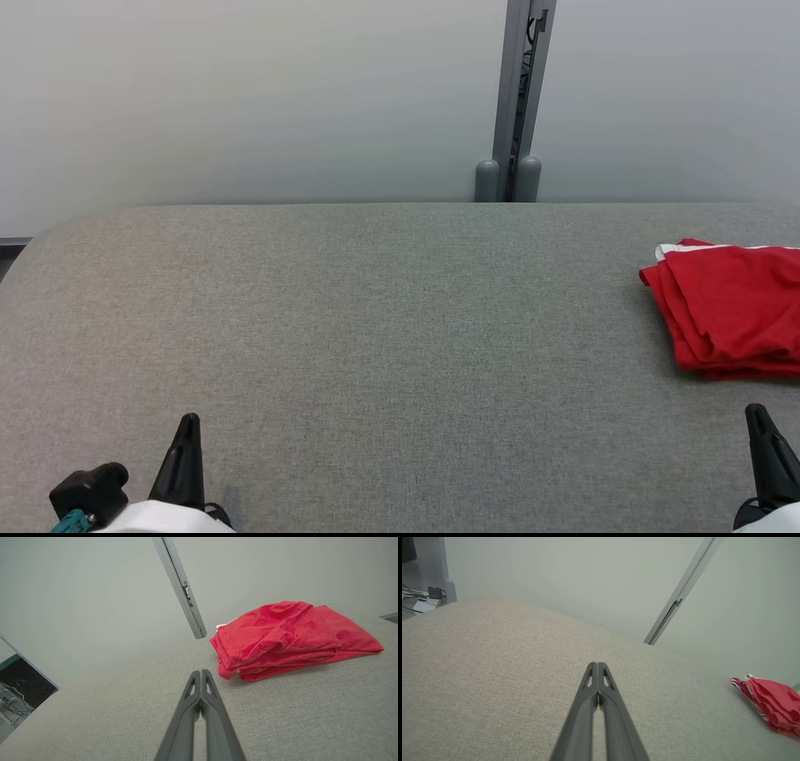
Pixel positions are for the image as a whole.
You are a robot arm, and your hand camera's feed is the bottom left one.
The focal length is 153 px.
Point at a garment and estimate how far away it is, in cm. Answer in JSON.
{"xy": [288, 636], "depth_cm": 22.2}
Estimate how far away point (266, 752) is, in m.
0.17
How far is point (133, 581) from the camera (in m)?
0.68
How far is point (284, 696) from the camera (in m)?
0.20
